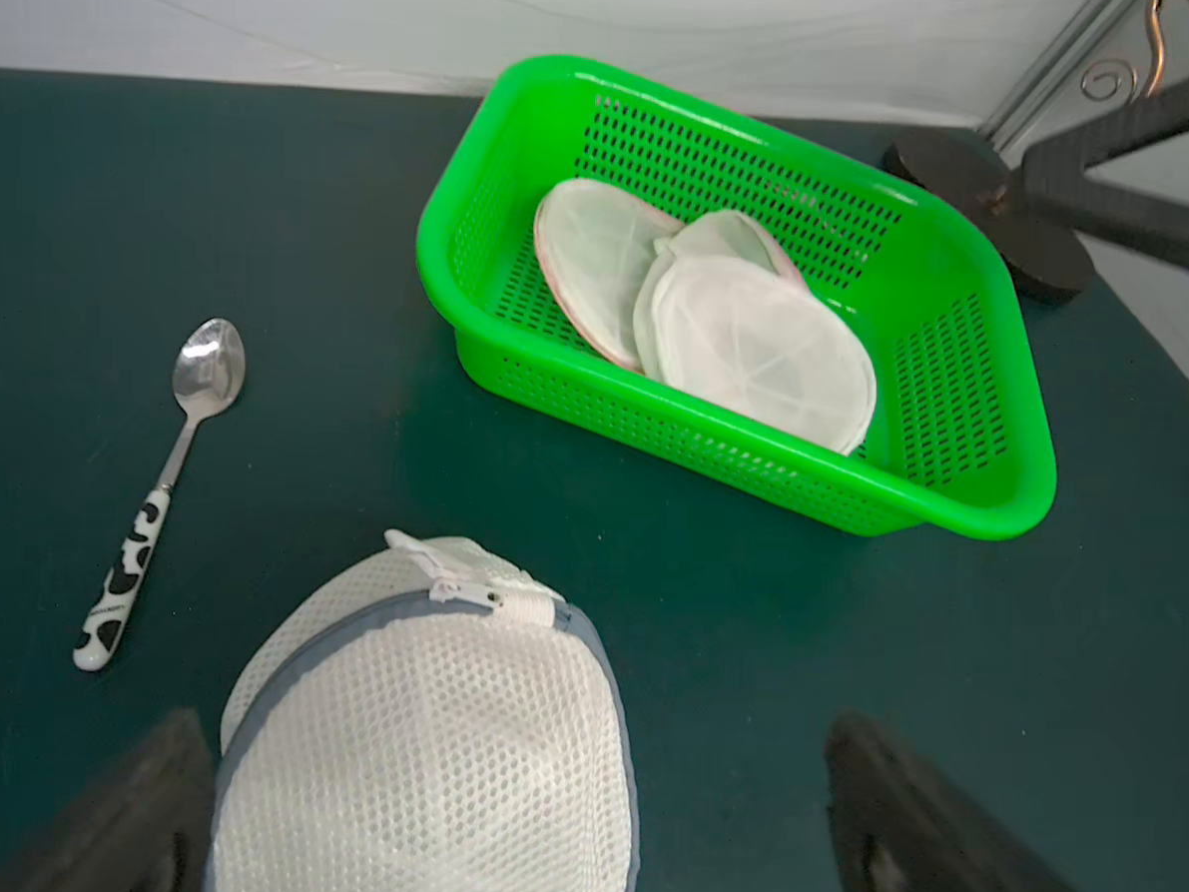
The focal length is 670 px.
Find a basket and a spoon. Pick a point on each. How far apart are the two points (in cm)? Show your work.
Basket: at (895, 262), depth ≈ 51.0 cm
Spoon: at (210, 366), depth ≈ 37.2 cm
Difference across the image ≈ 46.2 cm
Depth difference = 51.0 - 37.2 = 13.8 cm
Straight-line distance = √(difference across the image² + depth difference²) = √(46.2² + 13.8²) = 48.2 cm
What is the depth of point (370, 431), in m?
0.391
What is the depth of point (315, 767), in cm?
20.9
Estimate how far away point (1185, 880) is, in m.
0.358
